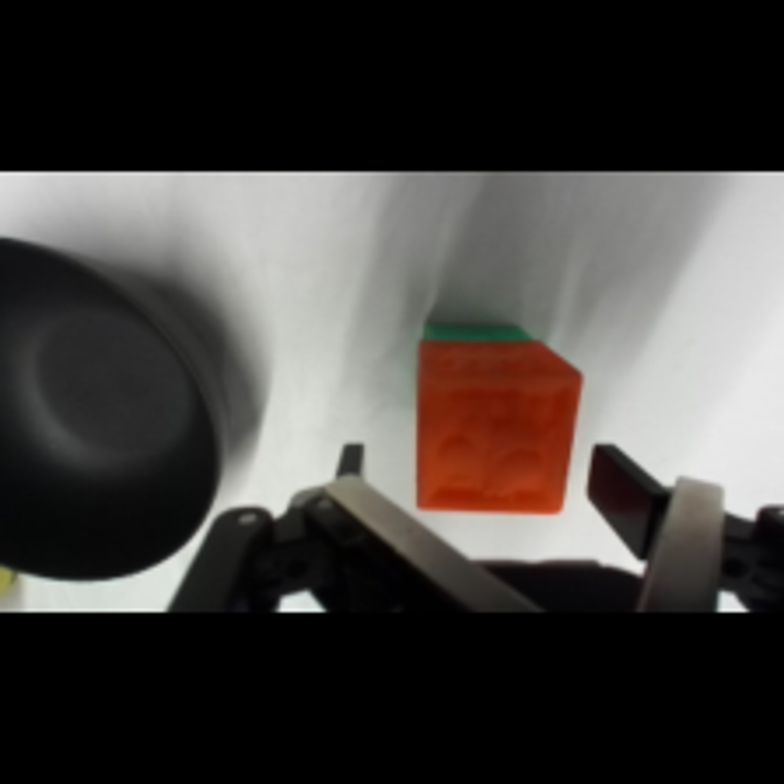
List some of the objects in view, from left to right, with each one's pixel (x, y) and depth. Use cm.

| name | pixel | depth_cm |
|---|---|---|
| black bowl | [110, 442] | 26.8 |
| green block | [460, 334] | 22.5 |
| orange block | [495, 425] | 15.2 |

